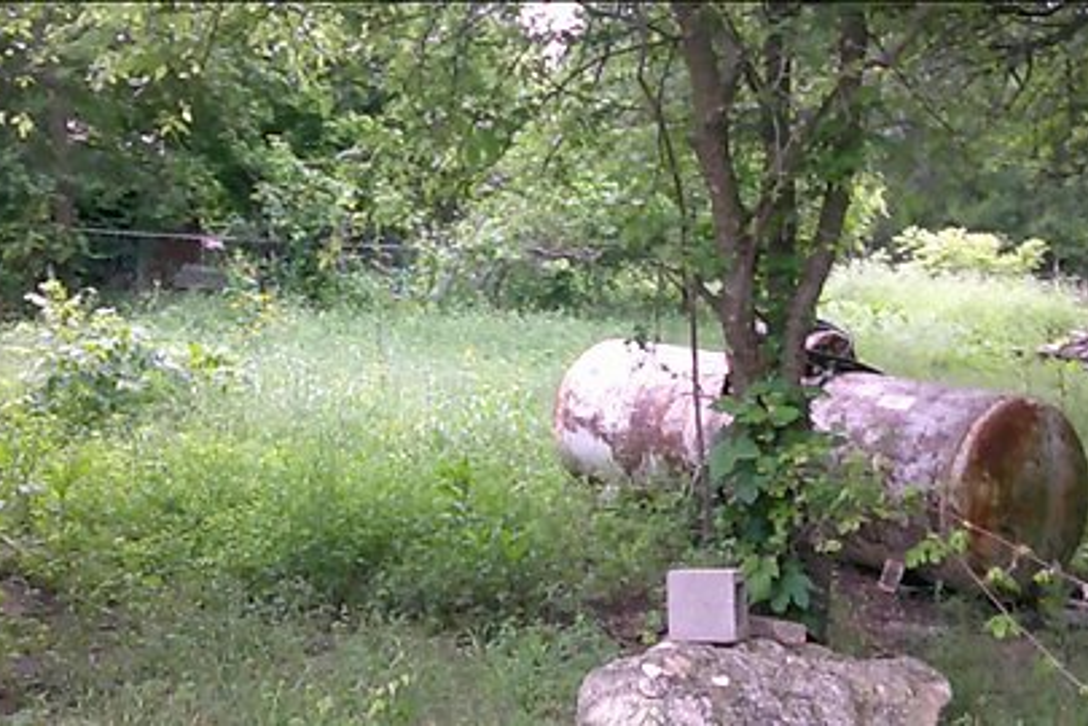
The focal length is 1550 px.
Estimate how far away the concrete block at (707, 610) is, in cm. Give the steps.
Endpoints: (666, 606), (747, 607)
Actual size ≈ 22.9 cm
Apparent size = √((747 - 666)² + (607 - 606)²) = 81 px
Depth = focal length × actual size / apparent size = 1550 × 22.9 / 81 = 438.2 cm
